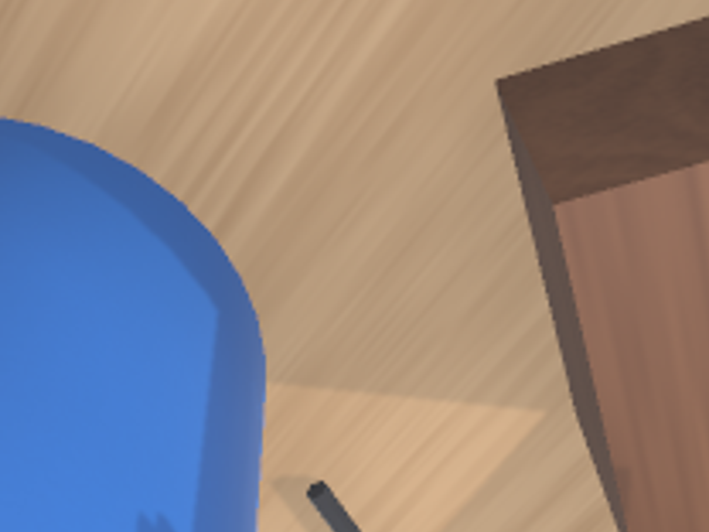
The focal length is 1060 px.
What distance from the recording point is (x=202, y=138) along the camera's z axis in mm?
144

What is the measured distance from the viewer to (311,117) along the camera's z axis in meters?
0.143

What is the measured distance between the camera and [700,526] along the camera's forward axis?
0.128 m

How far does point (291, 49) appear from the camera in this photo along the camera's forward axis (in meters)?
0.138

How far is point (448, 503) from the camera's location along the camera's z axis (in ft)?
0.576
